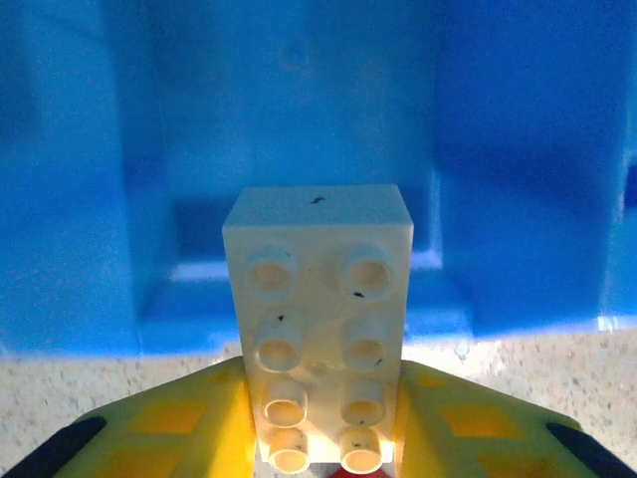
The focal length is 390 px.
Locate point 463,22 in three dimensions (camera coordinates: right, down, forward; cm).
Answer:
(5.5, -8.2, 14.6)

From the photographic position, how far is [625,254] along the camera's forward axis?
0.082 m

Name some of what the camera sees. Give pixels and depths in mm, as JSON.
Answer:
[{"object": "cream brick", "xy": [318, 319], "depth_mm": 78}]

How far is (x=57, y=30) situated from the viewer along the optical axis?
4.39 inches

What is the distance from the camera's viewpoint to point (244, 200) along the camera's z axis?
0.265 ft

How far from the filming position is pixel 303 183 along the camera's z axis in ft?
0.604

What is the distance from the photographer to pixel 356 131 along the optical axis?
179 mm

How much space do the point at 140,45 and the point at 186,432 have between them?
0.496ft

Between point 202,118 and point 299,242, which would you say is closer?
point 299,242

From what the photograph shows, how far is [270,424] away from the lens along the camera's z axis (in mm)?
88

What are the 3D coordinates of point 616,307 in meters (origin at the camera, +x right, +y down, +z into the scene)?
(0.067, 0.015, 0.086)

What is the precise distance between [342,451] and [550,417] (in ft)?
0.151

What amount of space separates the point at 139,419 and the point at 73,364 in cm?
18.1

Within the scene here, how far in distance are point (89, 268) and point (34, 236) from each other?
0.022 metres

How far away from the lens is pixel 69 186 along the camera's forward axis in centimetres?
11.5

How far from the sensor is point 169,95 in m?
0.172

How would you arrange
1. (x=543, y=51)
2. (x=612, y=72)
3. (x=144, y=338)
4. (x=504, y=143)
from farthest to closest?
(x=144, y=338) → (x=504, y=143) → (x=543, y=51) → (x=612, y=72)
